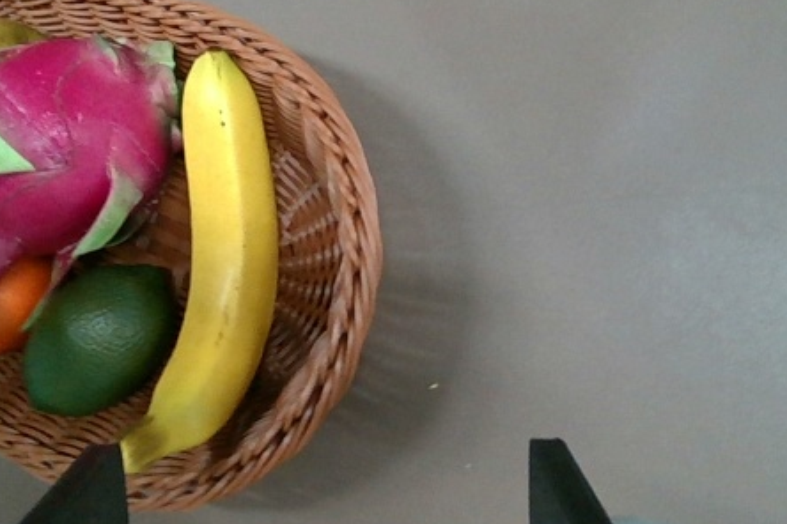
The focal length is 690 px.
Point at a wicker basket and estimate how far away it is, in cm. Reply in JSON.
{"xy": [39, 450], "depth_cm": 33.6}
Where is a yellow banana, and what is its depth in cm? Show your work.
Pixel: (210, 372)
Edge pixels: (184, 449), (249, 81)
Size in the image = √((249 - 184)² + (449 - 81)²) = 374 px
Actual size ≈ 17.2 cm
Distance = focal length × actual size / size in the image = 690 × 17.2 / 374 = 31.7 cm
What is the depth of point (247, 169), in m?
0.329
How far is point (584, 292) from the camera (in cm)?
33.7
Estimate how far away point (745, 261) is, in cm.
31.9
